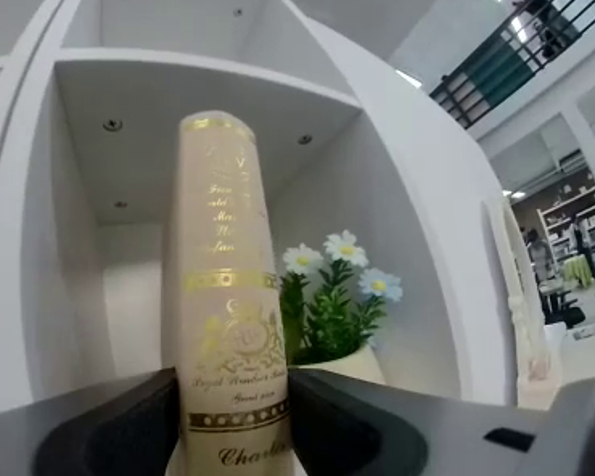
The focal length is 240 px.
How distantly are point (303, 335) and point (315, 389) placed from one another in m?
0.156

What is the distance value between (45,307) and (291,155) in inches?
10.20

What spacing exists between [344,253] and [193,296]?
0.138m

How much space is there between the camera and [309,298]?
232 millimetres

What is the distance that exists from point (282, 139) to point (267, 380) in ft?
0.732

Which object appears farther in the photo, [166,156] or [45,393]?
[166,156]

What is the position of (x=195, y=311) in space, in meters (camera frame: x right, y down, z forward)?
(-0.032, 0.024, 0.070)

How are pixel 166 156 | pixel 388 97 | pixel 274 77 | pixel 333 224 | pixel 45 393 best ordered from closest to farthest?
pixel 45 393
pixel 274 77
pixel 166 156
pixel 333 224
pixel 388 97

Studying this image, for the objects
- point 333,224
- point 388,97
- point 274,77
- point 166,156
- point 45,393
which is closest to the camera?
point 45,393

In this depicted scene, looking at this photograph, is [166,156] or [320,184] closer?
[166,156]

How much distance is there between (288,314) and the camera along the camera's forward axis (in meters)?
0.235

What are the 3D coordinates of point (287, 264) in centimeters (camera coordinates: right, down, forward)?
(-0.9, 2.3, 21.2)

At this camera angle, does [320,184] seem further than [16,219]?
Yes

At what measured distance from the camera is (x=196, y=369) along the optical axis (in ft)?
0.212

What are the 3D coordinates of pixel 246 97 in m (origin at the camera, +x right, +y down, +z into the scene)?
(-0.035, -0.112, 0.175)

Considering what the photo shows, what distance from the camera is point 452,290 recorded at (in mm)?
201

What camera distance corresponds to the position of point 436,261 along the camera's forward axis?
19.9 centimetres

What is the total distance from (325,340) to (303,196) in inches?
6.80

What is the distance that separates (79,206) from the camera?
0.512 ft

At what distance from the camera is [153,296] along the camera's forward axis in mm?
272

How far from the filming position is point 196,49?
36.1 cm

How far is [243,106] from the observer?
183 mm

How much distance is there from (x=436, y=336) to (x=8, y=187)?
0.289 m
